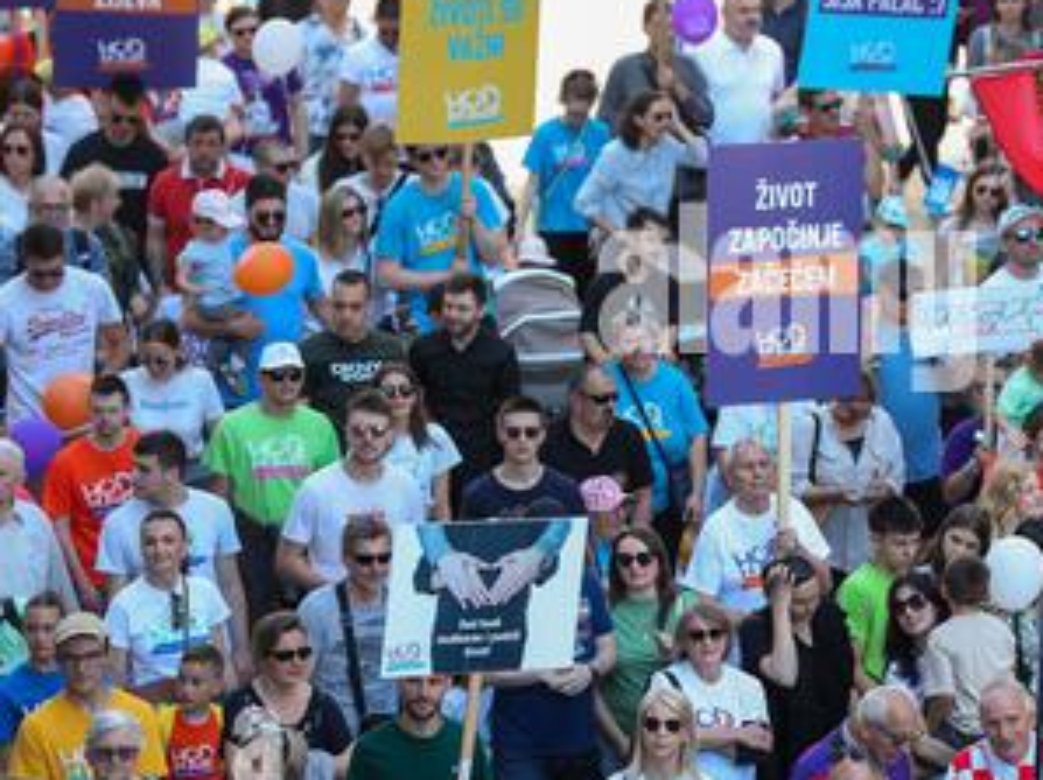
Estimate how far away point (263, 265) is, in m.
18.656
